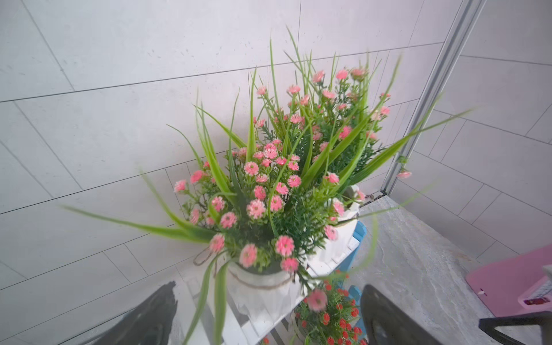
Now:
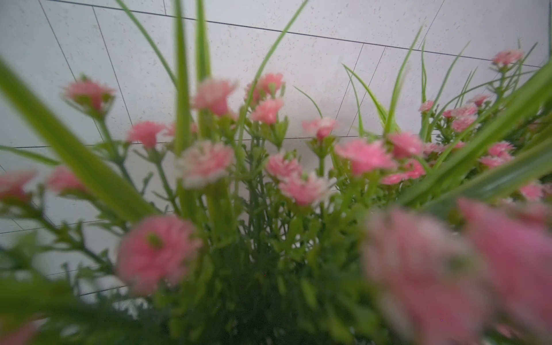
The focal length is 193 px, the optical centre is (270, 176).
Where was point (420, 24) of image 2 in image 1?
[289, 41]
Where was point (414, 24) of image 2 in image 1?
[284, 42]
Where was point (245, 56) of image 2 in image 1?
[153, 99]
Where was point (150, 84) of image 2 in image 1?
[79, 140]
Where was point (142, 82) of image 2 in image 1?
[71, 141]
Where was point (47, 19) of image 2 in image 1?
out of view
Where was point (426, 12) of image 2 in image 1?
[290, 32]
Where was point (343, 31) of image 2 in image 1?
[228, 61]
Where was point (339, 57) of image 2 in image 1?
[234, 80]
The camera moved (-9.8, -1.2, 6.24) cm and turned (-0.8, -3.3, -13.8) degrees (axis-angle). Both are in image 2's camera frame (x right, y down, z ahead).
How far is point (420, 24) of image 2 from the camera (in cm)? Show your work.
Same point in image 1: (289, 41)
Lens distortion: small, but non-square pixels can throw off triangulation
Depth: about 25.7 cm
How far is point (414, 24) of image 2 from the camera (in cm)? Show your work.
Same point in image 1: (284, 42)
Lens distortion: small, but non-square pixels can throw off triangulation
Depth: about 25.5 cm
